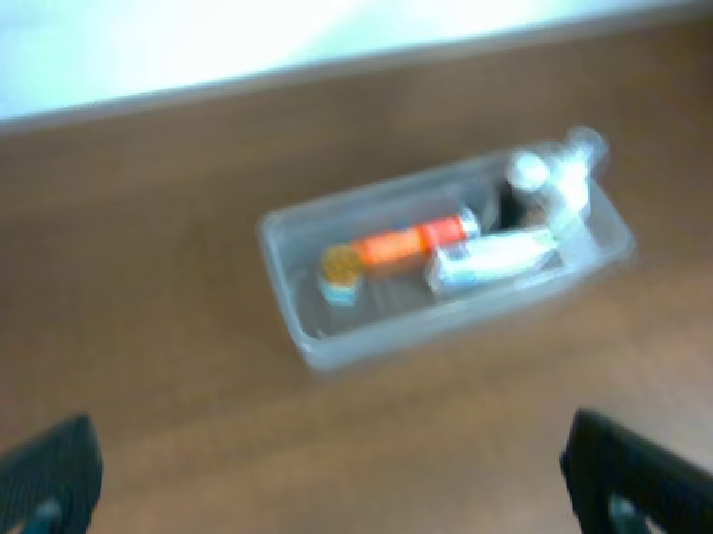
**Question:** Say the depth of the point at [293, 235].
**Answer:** 42.7 centimeters

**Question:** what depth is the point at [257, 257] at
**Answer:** 51.5 centimeters

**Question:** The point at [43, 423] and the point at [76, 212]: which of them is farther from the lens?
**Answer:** the point at [76, 212]

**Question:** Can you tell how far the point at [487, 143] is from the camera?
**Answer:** 62.1 centimeters

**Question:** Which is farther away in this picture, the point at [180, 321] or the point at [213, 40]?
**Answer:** the point at [213, 40]

